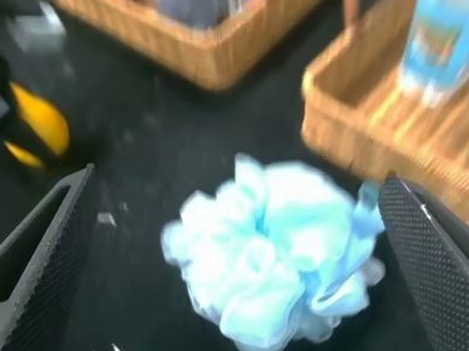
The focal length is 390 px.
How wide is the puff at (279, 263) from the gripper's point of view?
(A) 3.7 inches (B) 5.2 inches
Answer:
B
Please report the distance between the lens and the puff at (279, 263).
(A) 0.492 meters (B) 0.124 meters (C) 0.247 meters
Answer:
C
